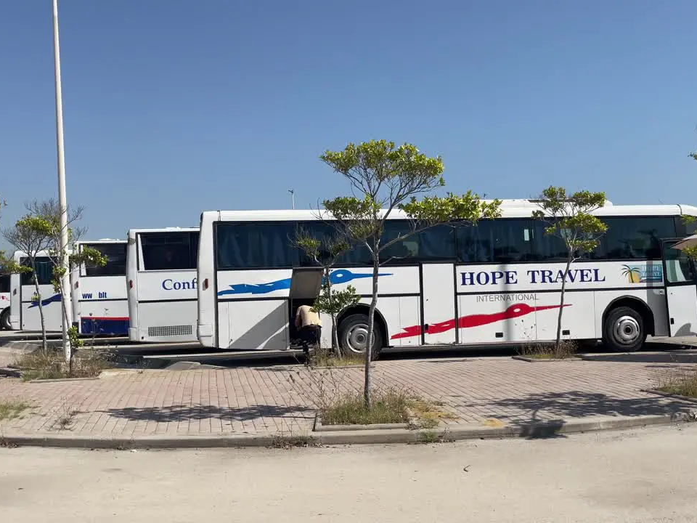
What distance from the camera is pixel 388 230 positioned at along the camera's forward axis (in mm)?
17433

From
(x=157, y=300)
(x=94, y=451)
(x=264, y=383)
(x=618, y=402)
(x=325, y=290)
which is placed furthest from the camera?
(x=157, y=300)

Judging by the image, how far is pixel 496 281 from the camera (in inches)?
690

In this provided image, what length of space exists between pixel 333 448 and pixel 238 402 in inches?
119

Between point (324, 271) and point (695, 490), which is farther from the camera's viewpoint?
point (324, 271)

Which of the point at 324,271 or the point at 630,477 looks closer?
the point at 630,477

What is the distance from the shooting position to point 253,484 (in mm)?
6908

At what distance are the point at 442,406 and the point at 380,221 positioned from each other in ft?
8.83

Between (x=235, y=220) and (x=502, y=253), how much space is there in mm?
6087

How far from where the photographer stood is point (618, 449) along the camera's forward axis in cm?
814

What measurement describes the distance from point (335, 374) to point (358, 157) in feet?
19.2

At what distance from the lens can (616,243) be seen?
58.8ft

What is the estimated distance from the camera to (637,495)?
641 cm

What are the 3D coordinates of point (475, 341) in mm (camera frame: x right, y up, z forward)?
(2858, -1796, 17455)

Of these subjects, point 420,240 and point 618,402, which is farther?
point 420,240

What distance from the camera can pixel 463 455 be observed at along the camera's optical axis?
26.3 feet

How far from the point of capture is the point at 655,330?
17914mm

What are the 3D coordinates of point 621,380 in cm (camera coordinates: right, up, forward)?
(429, -188, 1226)

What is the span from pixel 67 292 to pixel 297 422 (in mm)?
8721

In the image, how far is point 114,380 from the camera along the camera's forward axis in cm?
1397

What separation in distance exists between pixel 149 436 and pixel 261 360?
33.2ft

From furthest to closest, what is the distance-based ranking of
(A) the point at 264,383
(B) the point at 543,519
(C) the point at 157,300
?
(C) the point at 157,300, (A) the point at 264,383, (B) the point at 543,519

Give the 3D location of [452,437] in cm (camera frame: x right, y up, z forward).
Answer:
(117, -198, 868)
